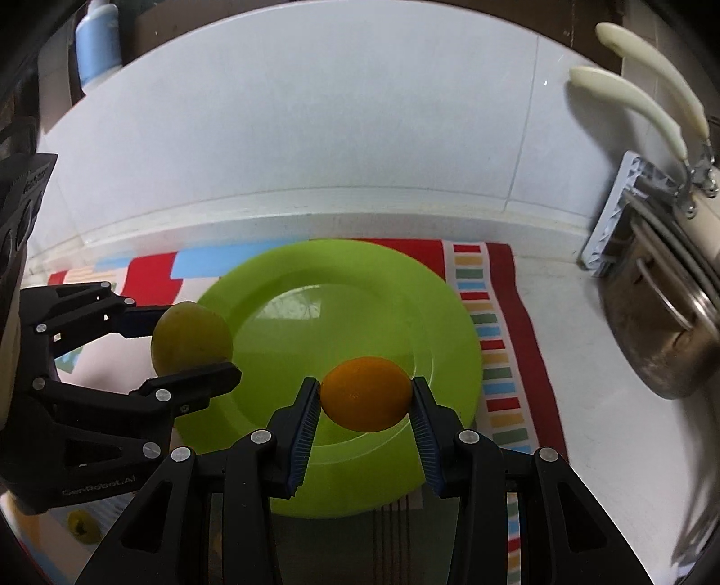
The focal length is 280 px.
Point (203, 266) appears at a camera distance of 25 cm.
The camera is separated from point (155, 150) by 19 cm.
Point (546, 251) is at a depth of 27 cm.
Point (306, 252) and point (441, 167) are 15 cm apart.
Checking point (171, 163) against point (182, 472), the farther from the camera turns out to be point (171, 163).
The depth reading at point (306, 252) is 24 cm.
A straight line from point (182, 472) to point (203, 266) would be 25 cm long.
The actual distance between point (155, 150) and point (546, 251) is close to 45 cm.
